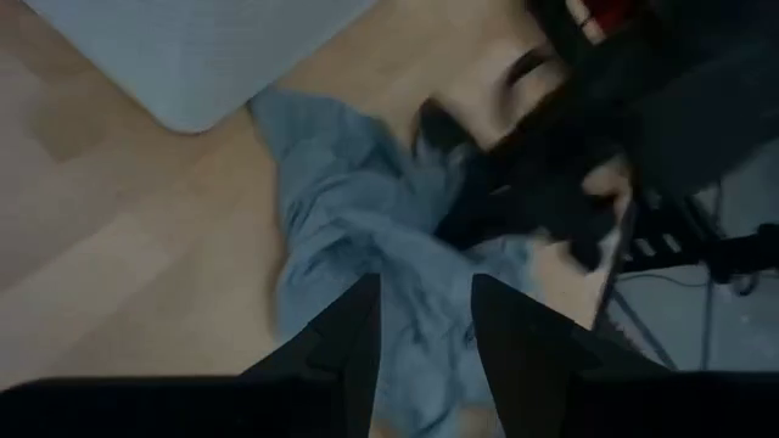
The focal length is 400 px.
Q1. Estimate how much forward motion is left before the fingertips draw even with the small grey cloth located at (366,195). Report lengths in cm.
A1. Approx. 21.2 cm.

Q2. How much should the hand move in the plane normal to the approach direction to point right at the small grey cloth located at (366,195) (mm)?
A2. It's 31 mm to the left and 33 mm down in the gripper's frame.

